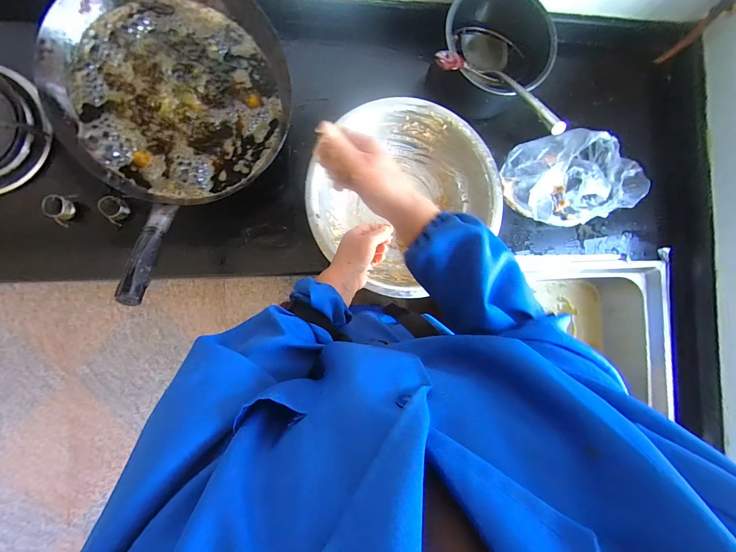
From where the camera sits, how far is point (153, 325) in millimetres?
1335

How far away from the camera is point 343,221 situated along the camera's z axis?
0.66 m

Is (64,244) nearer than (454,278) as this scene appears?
No

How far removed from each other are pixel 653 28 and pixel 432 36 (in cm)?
51.9

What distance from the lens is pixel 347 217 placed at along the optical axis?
669mm

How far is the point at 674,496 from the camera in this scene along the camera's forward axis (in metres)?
0.17

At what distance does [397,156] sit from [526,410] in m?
0.57

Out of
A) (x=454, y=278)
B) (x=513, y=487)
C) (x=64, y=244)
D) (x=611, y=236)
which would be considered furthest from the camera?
(x=611, y=236)

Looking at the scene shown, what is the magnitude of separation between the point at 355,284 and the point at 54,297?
1.47m

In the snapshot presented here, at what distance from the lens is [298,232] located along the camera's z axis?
0.66 metres

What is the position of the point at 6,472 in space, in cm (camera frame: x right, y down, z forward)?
(-143.2, 77.6, 126.1)

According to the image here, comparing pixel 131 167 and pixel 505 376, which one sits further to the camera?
pixel 131 167

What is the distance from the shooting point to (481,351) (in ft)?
0.99

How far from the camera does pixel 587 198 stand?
27.46 inches

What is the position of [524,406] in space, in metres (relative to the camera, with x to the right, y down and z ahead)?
(0.116, 0.097, 0.236)

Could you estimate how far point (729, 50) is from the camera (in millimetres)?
857

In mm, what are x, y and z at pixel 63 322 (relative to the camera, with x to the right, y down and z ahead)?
(-1220, 185, 1275)

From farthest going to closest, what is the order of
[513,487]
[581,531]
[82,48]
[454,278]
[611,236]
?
[611,236] → [82,48] → [454,278] → [513,487] → [581,531]

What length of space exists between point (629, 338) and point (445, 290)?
748mm

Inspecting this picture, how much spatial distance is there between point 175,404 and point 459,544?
24.7cm

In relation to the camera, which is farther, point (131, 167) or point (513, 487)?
point (131, 167)

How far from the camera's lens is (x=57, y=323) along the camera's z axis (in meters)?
1.28

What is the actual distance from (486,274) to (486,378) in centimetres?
10.7
